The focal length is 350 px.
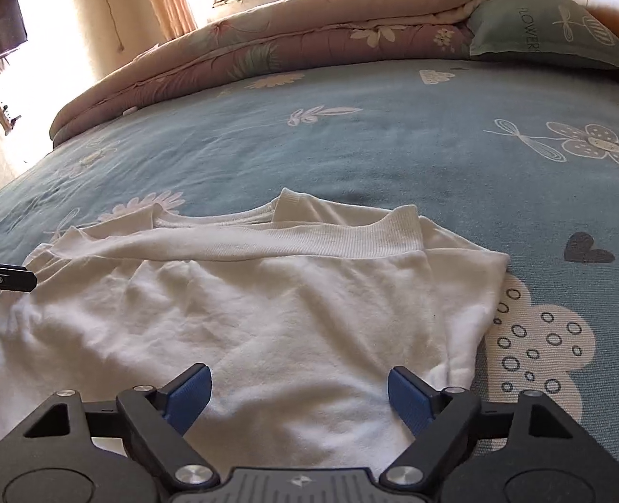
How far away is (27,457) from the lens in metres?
0.044

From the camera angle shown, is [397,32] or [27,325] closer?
[27,325]

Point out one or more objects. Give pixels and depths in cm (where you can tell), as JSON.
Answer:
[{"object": "small dark heart", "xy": [587, 250], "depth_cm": 19.4}, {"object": "ribbed band", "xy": [293, 243]}]

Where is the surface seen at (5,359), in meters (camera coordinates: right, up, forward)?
(-0.266, -0.086, 0.216)

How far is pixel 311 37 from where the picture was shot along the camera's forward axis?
0.860 metres

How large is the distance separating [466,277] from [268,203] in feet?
0.584

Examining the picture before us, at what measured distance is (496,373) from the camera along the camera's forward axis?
0.152 meters

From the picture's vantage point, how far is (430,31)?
76.0 centimetres

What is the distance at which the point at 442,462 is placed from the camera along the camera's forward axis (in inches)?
2.26

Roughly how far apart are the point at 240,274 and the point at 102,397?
0.387ft

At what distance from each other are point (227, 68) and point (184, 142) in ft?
1.750

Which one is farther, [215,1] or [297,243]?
[215,1]

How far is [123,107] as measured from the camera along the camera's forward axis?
1089 mm

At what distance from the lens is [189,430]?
0.484 feet

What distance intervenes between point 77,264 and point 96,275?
0.115ft

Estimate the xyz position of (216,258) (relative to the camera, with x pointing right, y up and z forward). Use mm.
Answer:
(-63, -4, 238)

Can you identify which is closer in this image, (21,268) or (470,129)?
(21,268)

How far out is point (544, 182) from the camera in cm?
26.6
